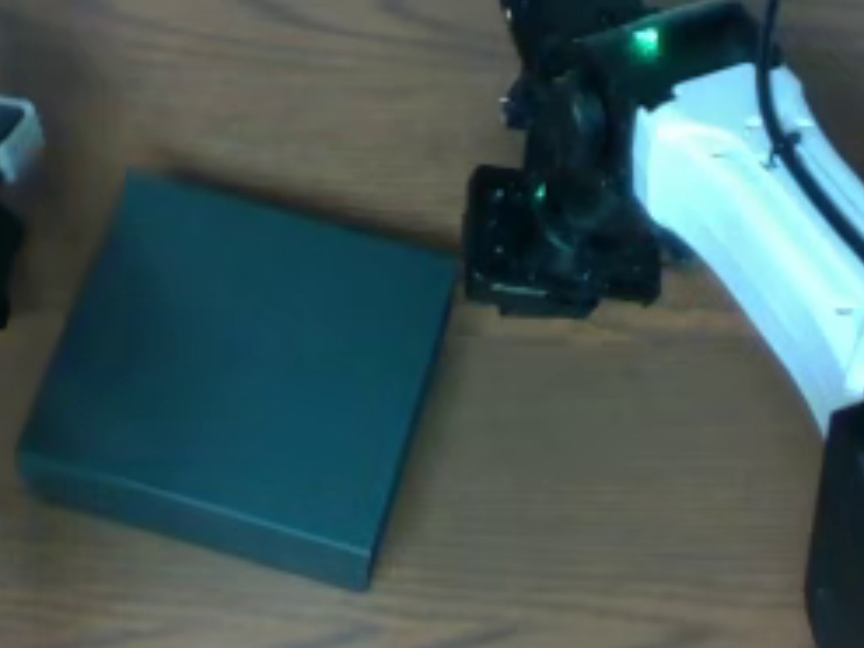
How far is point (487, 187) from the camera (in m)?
0.820
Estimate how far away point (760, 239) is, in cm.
58.2
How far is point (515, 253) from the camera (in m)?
0.812
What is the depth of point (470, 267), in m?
0.807
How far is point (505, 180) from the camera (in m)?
0.823
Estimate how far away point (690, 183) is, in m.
0.620
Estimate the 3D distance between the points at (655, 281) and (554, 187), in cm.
9.4
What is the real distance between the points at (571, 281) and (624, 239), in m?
0.052
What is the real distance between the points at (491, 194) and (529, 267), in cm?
4.3
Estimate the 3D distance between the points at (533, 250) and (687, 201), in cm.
18.1
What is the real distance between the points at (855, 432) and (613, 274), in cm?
32.9
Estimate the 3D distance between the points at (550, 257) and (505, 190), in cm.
4.9
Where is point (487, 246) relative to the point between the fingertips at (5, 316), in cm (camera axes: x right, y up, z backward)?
26.6, 2.8, 10.1
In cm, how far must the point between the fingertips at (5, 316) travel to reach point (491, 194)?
28.9
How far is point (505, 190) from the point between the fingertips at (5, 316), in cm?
29.6
